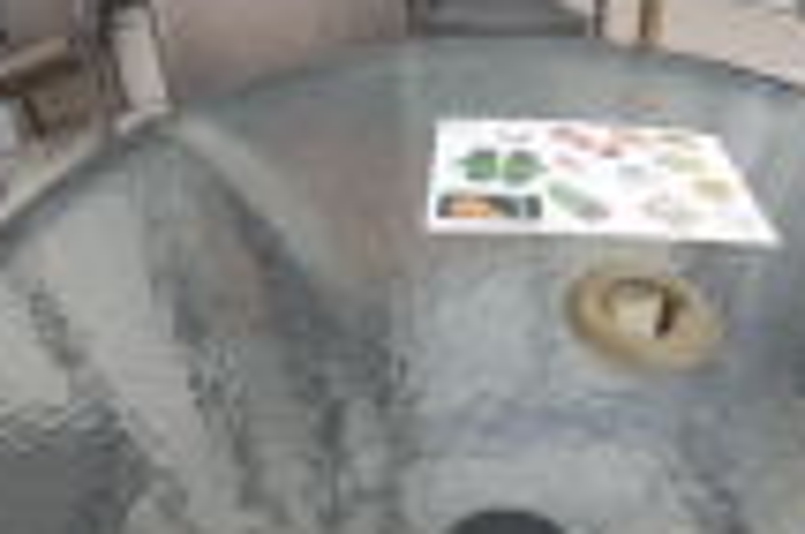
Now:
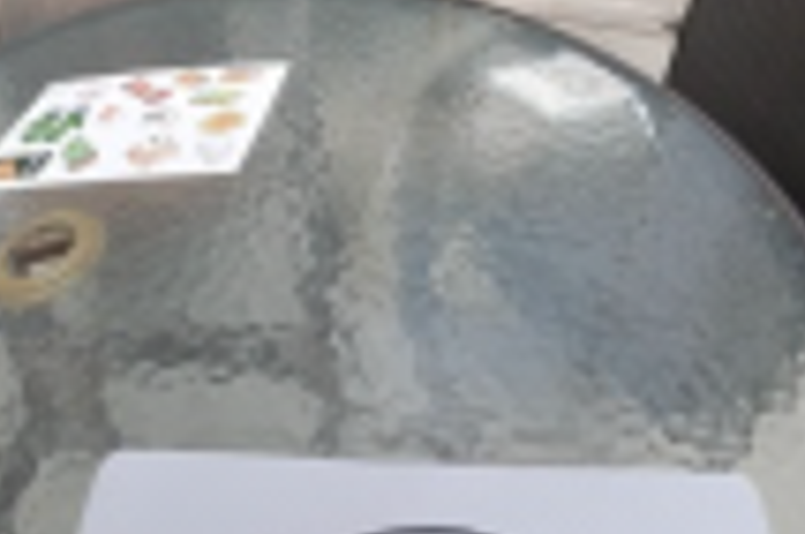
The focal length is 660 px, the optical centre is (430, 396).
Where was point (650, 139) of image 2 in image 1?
out of view
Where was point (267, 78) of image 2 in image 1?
[706, 147]
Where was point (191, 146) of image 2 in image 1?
[709, 211]
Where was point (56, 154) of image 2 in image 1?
[544, 199]
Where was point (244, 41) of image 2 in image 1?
[639, 103]
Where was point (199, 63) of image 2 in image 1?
[617, 121]
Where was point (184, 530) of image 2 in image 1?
out of view
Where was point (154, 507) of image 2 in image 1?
out of view
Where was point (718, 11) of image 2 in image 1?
out of view
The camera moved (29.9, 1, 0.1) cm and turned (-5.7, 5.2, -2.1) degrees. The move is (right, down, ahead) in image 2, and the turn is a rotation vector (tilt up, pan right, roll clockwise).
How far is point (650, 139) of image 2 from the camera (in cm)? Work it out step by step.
Same point in image 1: out of view, so can't triangulate
Depth by eye ~ 41.2 cm
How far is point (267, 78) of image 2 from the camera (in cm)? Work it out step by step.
Same point in image 1: (706, 147)
Lens distortion: too large to triangulate
Depth by eye ~ 43.9 cm
